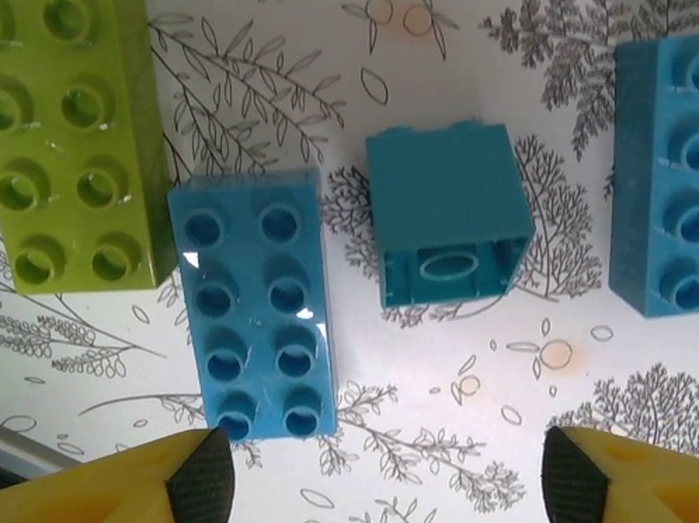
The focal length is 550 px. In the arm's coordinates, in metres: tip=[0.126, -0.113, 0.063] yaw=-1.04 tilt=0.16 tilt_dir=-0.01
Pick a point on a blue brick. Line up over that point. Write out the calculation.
Blue brick: at (253, 323)
Where the gripper would land: (367, 317)
Offset right in the image ≈ -0.027 m
Offset up in the image ≈ 0.009 m
Image right, in the arm's axes = (cos(yaw), sin(yaw)) = (cos(-1.04), sin(-1.04)) = (0.506, -0.862)
Image up, in the arm's axes = (-sin(yaw), cos(yaw)) = (0.862, 0.506)
Move = offset right * image right + offset up * image up = -0.027 * (0.506, -0.862) + 0.009 * (0.862, 0.506) = (-0.006, 0.028) m
New position = tip + move = (0.126, -0.113) + (-0.006, 0.028) = (0.120, -0.085) m
Distance to move = sqrt((-0.006)^2 + 0.028^2) = 0.029 m
Already lined up (within 0.02 m)? 0.029 >= 0.02, so no
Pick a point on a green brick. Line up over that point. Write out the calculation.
Green brick: at (49, 133)
Where the gripper would land: (367, 317)
Offset right in the image ≈ -0.064 m
Offset up in the image ≈ 0.053 m
Image right, in the arm's axes = (cos(yaw), sin(yaw)) = (cos(-1.04), sin(-1.04)) = (0.506, -0.862)
Image up, in the arm's axes = (-sin(yaw), cos(yaw)) = (0.862, 0.506)
Move = offset right * image right + offset up * image up = -0.064 * (0.506, -0.862) + 0.053 * (0.862, 0.506) = (0.013, 0.082) m
New position = tip + move = (0.126, -0.113) + (0.013, 0.082) = (0.139, -0.031) m
Distance to move = sqrt(0.013^2 + 0.082^2) = 0.083 m
Already lined up (within 0.02 m)? 0.083 >= 0.02, so no
